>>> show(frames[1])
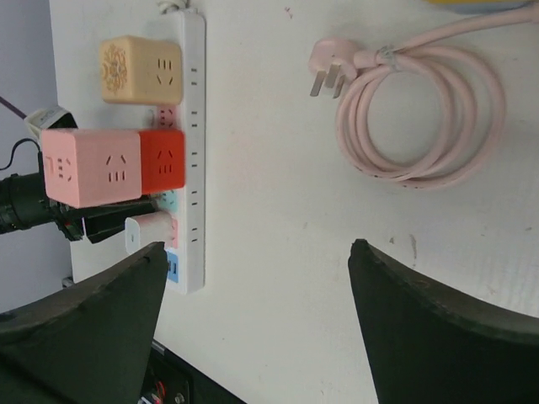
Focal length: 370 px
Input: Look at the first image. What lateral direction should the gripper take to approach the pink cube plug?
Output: left
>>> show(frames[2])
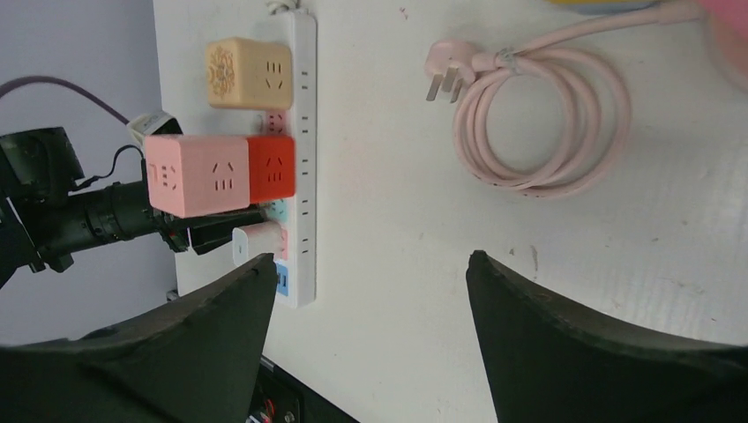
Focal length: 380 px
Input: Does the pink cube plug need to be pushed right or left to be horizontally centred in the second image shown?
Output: right
